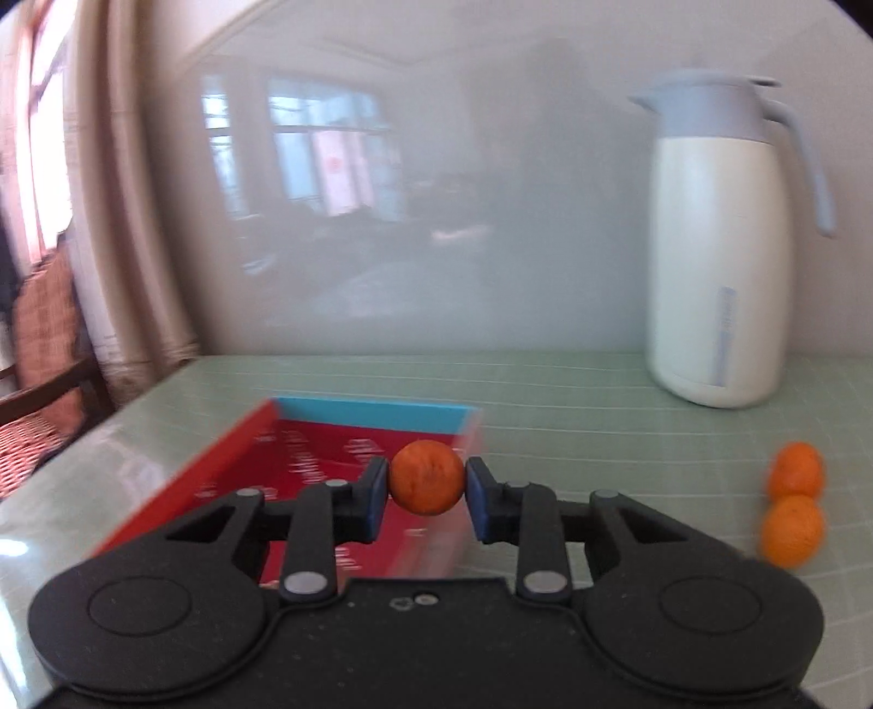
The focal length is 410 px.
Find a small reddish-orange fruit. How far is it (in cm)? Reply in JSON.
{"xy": [425, 478], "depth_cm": 11.4}
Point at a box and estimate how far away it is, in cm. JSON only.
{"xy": [295, 442], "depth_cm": 31.6}
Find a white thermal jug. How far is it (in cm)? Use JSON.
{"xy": [719, 250], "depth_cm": 22.4}
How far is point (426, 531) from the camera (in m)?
0.161
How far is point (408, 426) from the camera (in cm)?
26.5
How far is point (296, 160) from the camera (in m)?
0.469
